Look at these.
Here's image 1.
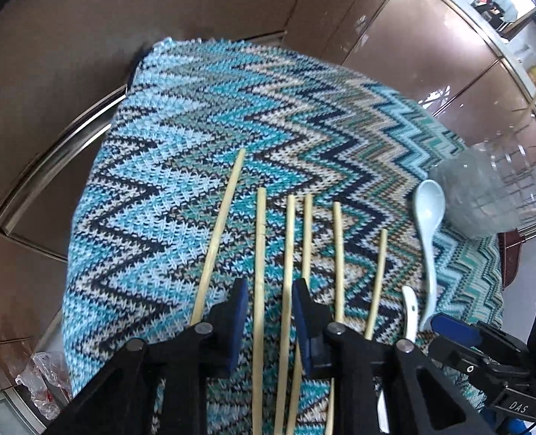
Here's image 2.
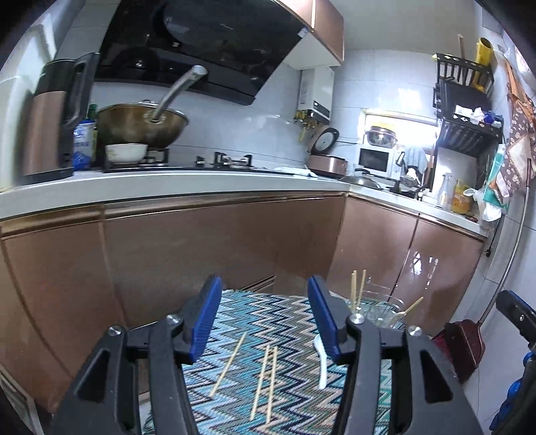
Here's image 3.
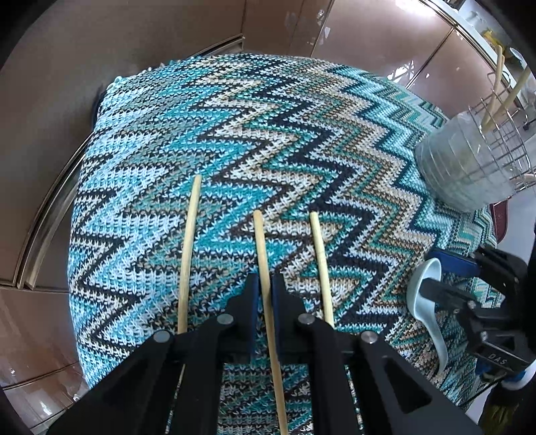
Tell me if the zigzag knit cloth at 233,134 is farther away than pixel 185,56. no
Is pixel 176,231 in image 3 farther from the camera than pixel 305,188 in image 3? no
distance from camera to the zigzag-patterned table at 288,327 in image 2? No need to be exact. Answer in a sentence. From the lens, the zigzag-patterned table at 288,327 in image 2 is about 0.48 m away.
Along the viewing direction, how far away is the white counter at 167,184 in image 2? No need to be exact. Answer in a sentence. In camera coordinates, the white counter at 167,184 in image 2 has a depth of 0.38 m.
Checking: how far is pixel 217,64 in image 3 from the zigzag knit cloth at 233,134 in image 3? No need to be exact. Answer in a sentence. A string stretched from pixel 217,64 in image 3 to the zigzag knit cloth at 233,134 in image 3 would measure 0.11 m.
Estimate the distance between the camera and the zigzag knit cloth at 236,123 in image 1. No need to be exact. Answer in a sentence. The zigzag knit cloth at 236,123 in image 1 has a depth from the camera of 0.17 m.
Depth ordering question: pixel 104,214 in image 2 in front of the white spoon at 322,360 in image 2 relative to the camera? yes
